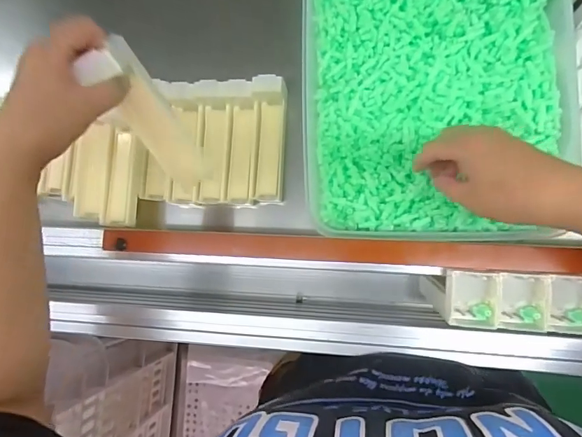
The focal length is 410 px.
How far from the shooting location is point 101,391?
0.492m

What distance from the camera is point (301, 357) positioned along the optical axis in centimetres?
60.0

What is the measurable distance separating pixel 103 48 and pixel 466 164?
277 millimetres

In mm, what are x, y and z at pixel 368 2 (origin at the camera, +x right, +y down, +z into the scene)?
(80, -221, 418)

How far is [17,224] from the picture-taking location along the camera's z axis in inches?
11.50

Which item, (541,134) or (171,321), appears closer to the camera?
(541,134)

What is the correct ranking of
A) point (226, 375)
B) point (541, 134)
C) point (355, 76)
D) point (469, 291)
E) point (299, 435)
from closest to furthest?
point (299, 435)
point (469, 291)
point (541, 134)
point (355, 76)
point (226, 375)

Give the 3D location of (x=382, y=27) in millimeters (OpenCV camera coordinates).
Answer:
(96, -198, 423)

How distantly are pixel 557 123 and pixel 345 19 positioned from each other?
0.229m

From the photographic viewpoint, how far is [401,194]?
41.0cm

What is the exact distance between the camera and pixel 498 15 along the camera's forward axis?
0.404 meters

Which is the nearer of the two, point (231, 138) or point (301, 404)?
point (301, 404)

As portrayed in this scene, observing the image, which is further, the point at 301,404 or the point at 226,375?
the point at 226,375

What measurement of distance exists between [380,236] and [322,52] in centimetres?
20.6

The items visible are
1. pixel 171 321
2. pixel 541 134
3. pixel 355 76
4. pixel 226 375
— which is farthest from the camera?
pixel 226 375

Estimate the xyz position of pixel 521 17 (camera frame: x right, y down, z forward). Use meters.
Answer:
(0.226, -0.197, 0.396)

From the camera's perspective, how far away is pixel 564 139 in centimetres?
37.3

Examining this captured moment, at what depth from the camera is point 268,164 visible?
19.49 inches

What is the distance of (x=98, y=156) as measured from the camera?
1.634 feet

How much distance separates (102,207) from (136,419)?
0.305 metres

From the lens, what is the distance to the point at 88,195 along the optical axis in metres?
0.504

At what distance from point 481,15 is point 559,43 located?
0.257 ft

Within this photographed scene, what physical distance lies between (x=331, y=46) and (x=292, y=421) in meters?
0.362
